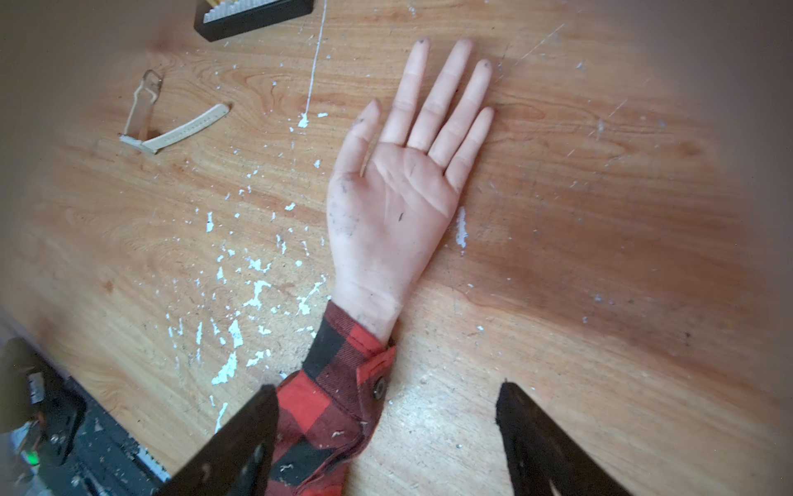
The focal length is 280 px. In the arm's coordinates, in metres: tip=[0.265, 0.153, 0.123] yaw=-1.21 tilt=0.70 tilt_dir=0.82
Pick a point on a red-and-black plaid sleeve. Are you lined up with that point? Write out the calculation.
Red-and-black plaid sleeve: at (331, 395)
Going straight down, the gripper lands at: (443, 342)
Gap right in the image ≈ -0.057 m
Gap up in the image ≈ -0.024 m
Image right, in the arm's axes = (cos(yaw), sin(yaw)) = (cos(-1.21), sin(-1.21)) = (0.353, -0.936)
Image up, in the arm's axes = (-sin(yaw), cos(yaw)) = (0.936, 0.353)
Move = gap right * image right + gap up * image up = -0.057 * (0.353, -0.936) + (-0.024) * (0.936, 0.353) = (-0.043, 0.045) m
New position = tip + move = (0.265, 0.153) + (-0.043, 0.045) = (0.222, 0.198) m
Distance to move = sqrt((-0.043)^2 + 0.045^2) = 0.062 m
Lined up (within 0.02 m)? 0.062 >= 0.02, so no
